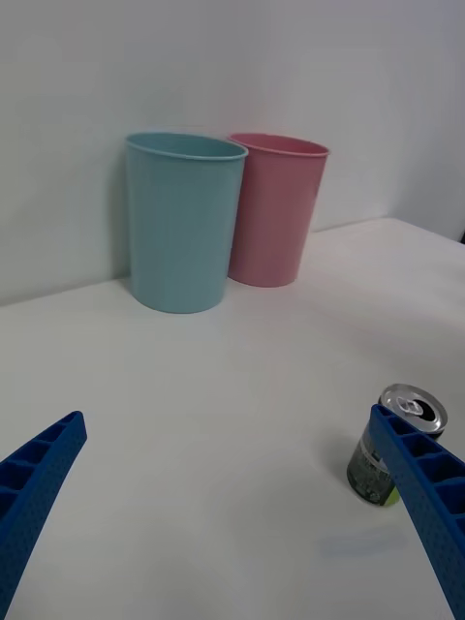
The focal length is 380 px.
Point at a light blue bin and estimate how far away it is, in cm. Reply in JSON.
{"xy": [183, 205], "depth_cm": 47.4}
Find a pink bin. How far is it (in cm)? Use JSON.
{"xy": [280, 186], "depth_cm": 56.6}
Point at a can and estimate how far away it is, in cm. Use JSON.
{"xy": [365, 470], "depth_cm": 33.0}
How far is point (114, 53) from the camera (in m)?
0.476
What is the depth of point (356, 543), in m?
0.307
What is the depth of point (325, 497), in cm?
33.9
